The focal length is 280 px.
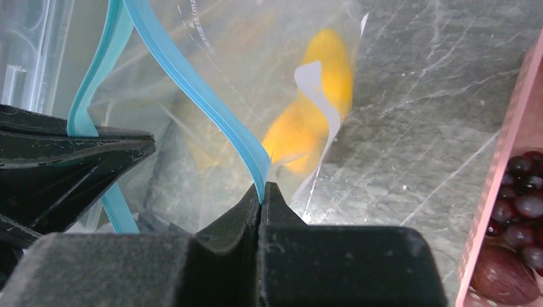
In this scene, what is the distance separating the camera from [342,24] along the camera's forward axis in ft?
1.277

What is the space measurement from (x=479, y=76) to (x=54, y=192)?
40.8 cm

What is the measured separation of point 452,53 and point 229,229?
1.192 ft

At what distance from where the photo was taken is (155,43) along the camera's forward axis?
91mm

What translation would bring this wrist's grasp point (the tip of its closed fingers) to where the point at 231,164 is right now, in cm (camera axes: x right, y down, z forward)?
(-7.2, 0.2, 33.3)

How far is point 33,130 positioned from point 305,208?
1.125 feet

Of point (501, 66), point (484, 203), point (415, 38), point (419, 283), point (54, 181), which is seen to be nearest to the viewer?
point (419, 283)

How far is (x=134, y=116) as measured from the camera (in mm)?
463

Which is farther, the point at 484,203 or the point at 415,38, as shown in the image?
the point at 415,38

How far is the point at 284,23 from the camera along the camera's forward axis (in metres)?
0.430

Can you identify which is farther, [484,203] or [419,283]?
[484,203]

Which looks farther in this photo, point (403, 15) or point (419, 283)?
point (403, 15)

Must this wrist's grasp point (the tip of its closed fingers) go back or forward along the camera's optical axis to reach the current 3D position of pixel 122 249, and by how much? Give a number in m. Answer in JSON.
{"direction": "back", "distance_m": 0.117}

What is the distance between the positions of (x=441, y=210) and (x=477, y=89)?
0.487 ft

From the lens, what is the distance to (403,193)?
0.357 m

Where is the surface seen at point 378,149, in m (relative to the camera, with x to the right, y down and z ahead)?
(0.136, -0.003, 0.370)

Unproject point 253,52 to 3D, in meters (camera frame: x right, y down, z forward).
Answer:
(-0.038, -0.166, 0.458)

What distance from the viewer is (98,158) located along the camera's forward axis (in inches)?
6.27

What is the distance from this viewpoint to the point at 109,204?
18.8 centimetres

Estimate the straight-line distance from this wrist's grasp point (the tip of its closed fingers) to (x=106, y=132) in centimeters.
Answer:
10.1

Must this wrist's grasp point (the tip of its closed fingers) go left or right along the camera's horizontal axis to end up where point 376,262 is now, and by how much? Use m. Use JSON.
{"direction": "right", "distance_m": 0.017}

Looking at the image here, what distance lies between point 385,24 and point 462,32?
8.9 cm

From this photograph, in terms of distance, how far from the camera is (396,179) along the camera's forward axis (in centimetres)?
36.0

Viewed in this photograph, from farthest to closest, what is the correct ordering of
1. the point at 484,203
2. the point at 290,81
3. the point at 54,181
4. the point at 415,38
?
the point at 290,81
the point at 415,38
the point at 484,203
the point at 54,181

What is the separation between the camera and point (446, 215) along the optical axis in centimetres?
33.5

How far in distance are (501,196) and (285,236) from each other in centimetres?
32.5

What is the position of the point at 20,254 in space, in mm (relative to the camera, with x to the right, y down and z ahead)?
(-131, 52, 141)
